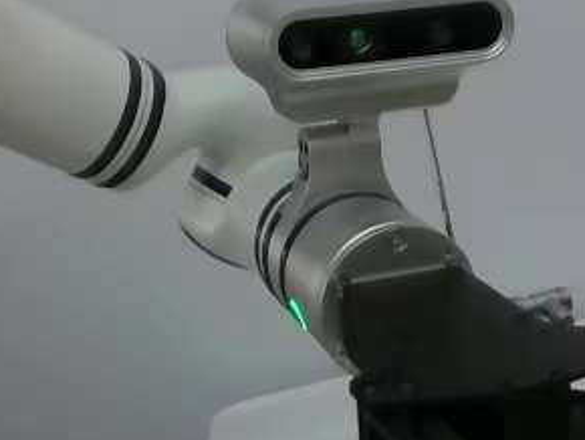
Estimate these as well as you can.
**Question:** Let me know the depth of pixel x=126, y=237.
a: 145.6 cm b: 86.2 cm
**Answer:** b: 86.2 cm

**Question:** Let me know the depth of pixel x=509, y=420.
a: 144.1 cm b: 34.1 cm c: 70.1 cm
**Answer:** b: 34.1 cm

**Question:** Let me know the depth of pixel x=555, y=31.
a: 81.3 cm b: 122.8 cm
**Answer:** a: 81.3 cm

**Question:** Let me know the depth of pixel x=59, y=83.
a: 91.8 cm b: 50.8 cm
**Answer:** b: 50.8 cm

